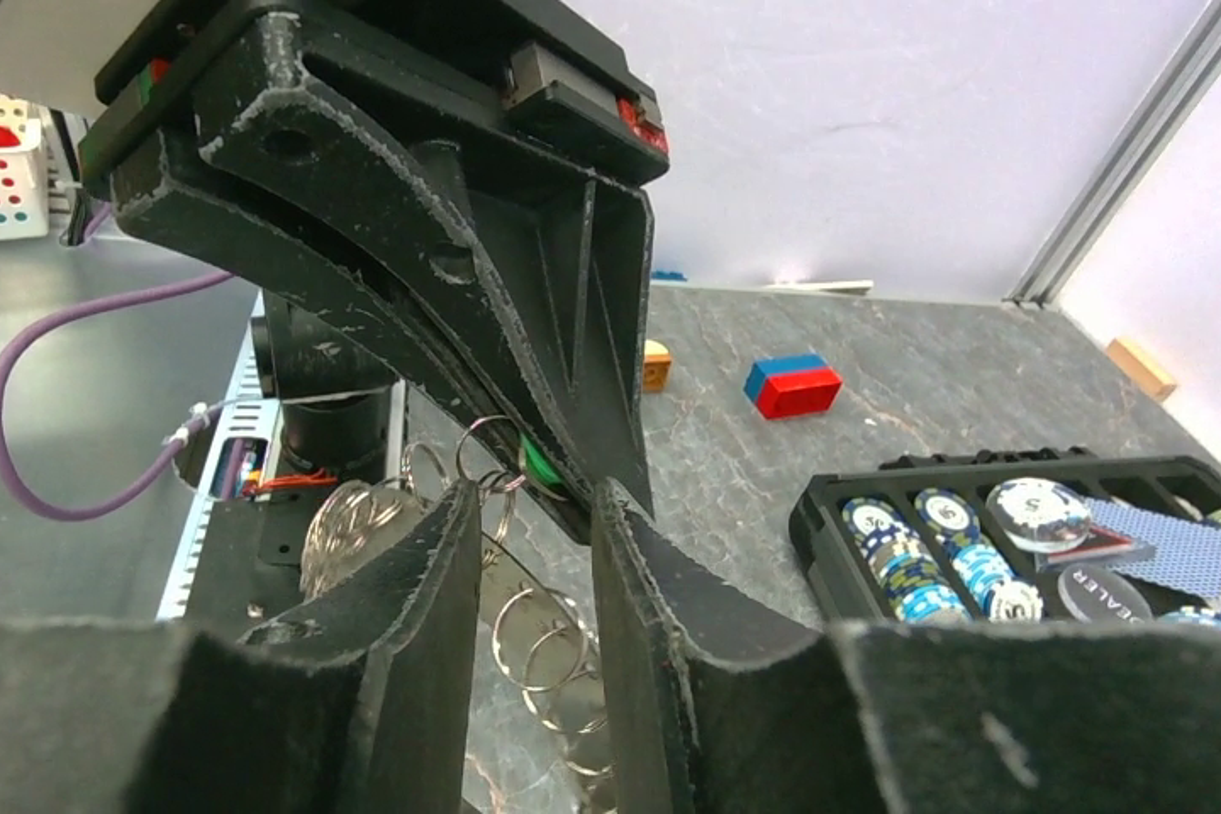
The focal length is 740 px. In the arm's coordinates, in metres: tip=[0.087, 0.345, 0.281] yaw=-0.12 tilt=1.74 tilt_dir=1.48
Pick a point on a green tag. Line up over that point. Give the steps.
Green tag: at (538, 460)
Where the gripper would land: below the image
Gap right in the image ≈ 0.000 m
Gap up in the image ≈ 0.008 m
Image right, in the arm's axes = (cos(yaw), sin(yaw)) = (cos(-0.12), sin(-0.12)) = (0.993, -0.120)
Image up, in the arm's axes = (-sin(yaw), cos(yaw)) = (0.120, 0.993)
Move = gap right × image right + gap up × image up = 0.000 × (0.993, -0.120) + 0.008 × (0.120, 0.993) = (0.001, 0.008) m
Target = tip + move = (0.087, 0.345) + (0.001, 0.008) = (0.088, 0.353) m
Length of the move = √(0.001² + 0.008²) = 0.008 m
Lined up before the move (within 0.02 m)? 0.008 < 0.02, so yes
